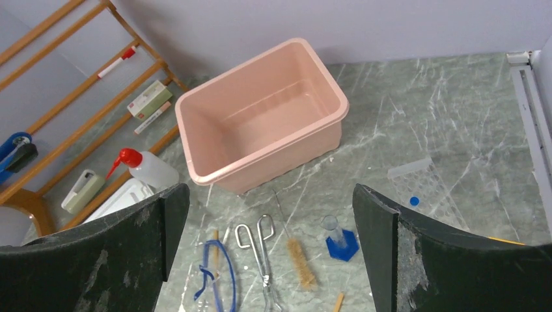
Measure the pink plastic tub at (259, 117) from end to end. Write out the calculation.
Real span ≈ 28.7 cm
Edge pixels: (186, 157), (335, 82)
Span in pixels = √((335 − 186)² + (157 − 82)²) = 167 px
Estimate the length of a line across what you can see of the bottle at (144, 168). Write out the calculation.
Real span ≈ 6.4 cm
Edge pixels: (142, 181), (148, 151)
Span in pixels = √((148 − 142)² + (181 − 151)²) = 31 px
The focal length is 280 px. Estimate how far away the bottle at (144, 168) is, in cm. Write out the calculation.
Depth = focal length × real span / span in pixels = 280 × 6.4 / 31 = 57.8 cm
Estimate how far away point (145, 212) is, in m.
0.107
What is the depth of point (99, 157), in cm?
76.4
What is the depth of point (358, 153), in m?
0.565
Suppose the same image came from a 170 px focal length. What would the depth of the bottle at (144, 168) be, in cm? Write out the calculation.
Depth = focal length × real span / span in pixels = 170 × 6.4 / 31 = 35.1 cm
